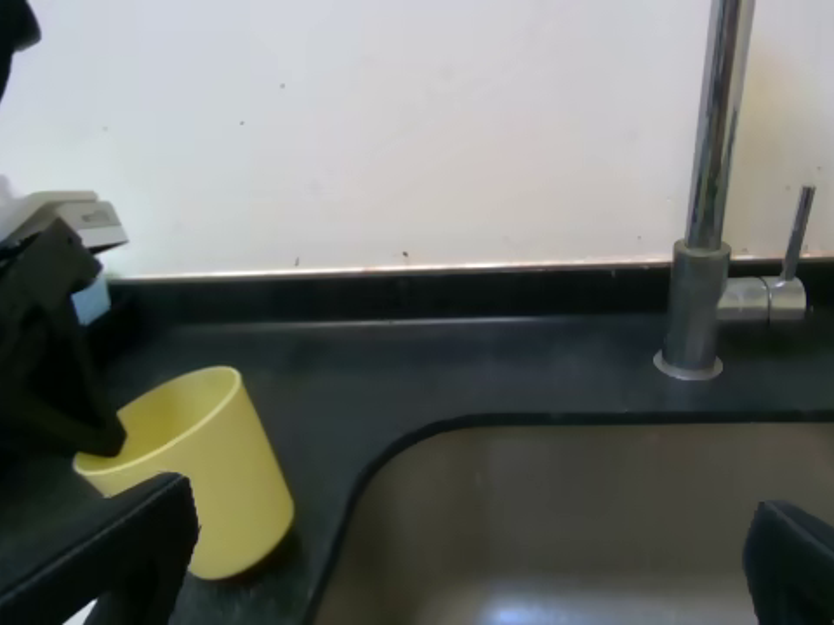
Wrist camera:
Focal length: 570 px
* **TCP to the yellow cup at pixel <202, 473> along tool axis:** 10.9 centimeters
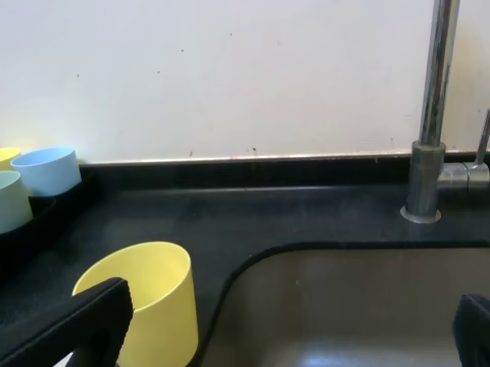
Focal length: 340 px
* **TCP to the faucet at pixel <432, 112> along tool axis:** 29.4 centimeters
